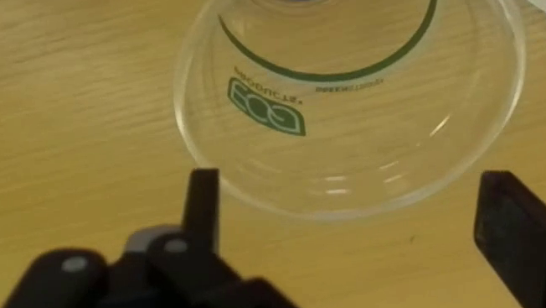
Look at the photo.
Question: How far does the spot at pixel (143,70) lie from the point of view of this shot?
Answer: 28.3 centimetres.

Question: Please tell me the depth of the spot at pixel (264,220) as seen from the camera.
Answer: 35.9 centimetres.

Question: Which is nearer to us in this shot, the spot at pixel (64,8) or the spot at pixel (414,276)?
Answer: The spot at pixel (64,8).

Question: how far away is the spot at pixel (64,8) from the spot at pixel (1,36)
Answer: 3.3 centimetres.

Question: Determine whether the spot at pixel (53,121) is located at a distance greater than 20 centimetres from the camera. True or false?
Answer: True.

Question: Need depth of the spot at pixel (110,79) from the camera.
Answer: 28.4 centimetres.

